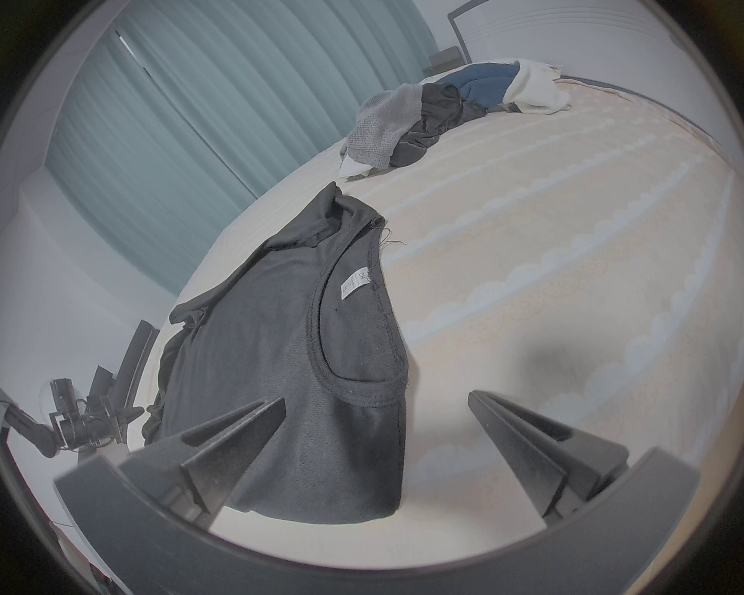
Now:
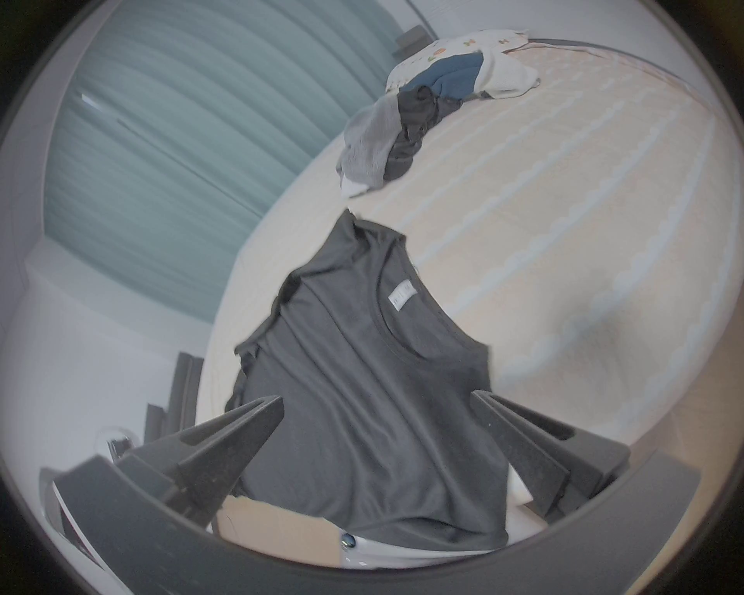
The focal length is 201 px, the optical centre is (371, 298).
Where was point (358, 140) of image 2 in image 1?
[370, 114]
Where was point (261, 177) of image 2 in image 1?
[266, 159]
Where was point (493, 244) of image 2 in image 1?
[521, 234]
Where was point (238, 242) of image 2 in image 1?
[226, 220]
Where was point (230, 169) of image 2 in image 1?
[237, 143]
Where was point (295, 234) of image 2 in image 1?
[280, 213]
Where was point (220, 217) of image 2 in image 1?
[214, 190]
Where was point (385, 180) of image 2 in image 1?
[391, 164]
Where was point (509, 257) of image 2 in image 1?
[543, 251]
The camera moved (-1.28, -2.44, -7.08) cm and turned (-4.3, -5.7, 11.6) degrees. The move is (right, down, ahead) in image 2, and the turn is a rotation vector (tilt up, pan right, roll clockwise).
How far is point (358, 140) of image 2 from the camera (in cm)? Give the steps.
Match in image 1: (370, 114)
Lens distortion: too large to triangulate
Depth by eye ~ 29.6 cm
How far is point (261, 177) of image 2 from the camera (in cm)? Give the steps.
Match in image 1: (266, 159)
Lens distortion: too large to triangulate
Depth by eye ~ 121.9 cm
